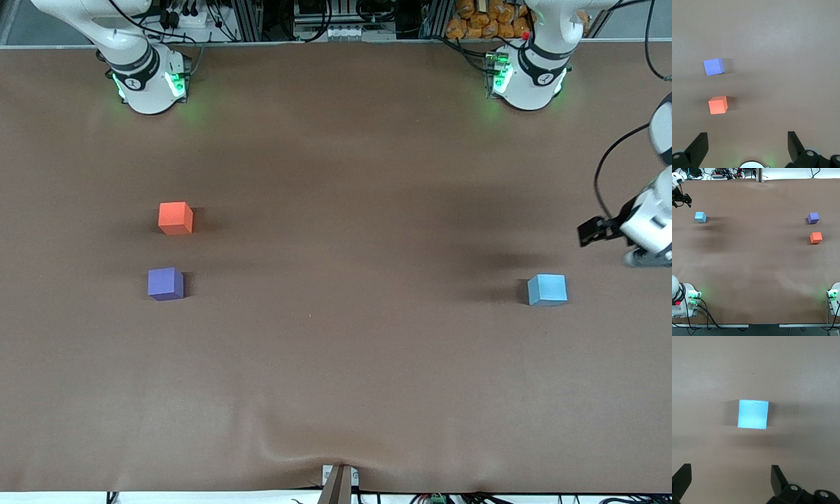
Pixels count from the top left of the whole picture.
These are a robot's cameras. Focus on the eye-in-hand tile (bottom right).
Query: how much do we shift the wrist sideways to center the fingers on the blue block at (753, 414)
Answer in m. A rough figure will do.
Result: 0.04 m right
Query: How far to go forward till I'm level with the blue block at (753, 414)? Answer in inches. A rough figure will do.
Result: Around 5 in
